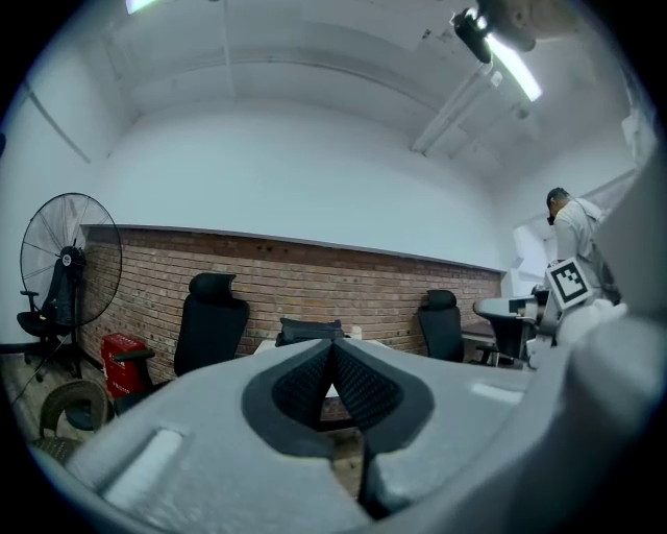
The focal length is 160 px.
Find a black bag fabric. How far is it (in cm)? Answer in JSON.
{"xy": [295, 331], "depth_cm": 66.0}
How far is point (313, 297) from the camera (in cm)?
106.0
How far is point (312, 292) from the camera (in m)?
1.066
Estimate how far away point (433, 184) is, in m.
1.466
